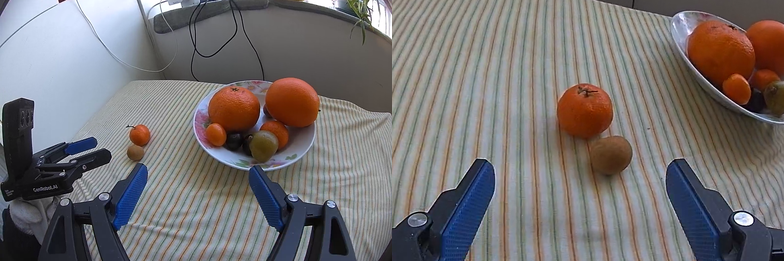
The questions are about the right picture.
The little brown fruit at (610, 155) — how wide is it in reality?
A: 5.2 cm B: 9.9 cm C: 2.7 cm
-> C
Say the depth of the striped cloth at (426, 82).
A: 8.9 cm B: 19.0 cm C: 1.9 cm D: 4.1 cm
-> B
